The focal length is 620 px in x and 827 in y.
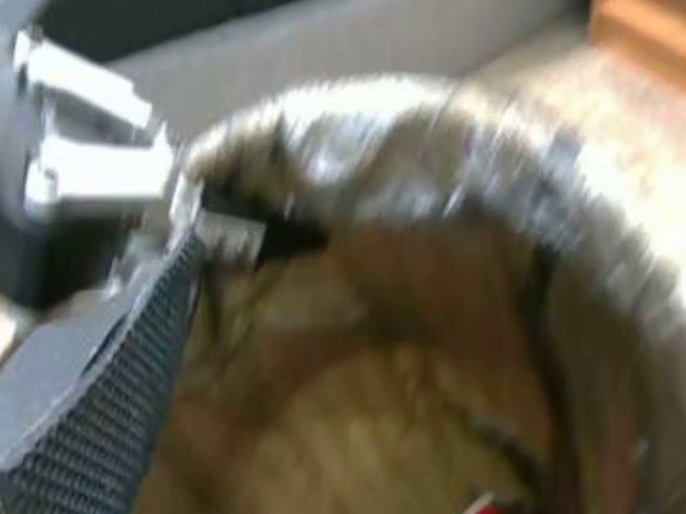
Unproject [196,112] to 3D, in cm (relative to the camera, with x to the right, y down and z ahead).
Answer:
(-20.7, -15.4, 92.7)

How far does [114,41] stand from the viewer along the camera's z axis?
2.796 feet

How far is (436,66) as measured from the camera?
1.116 meters

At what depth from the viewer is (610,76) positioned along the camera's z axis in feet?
3.721

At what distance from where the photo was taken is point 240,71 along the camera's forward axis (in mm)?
925

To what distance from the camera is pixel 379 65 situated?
3.409 feet

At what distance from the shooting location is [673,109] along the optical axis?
104.1cm

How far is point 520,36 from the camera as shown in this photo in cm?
123.6

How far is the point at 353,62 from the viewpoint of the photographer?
39.73 inches

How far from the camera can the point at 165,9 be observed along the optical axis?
0.861m
